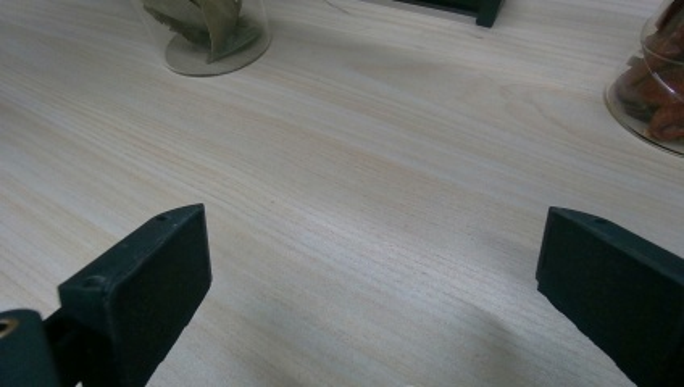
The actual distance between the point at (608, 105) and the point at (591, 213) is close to 6.7cm.
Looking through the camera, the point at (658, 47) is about 14.0cm away.
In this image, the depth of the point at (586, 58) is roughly 18.6cm.
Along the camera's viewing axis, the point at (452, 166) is 14.5cm out.
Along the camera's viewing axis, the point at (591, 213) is 12.9cm out.
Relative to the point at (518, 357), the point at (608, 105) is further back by 6.1cm.
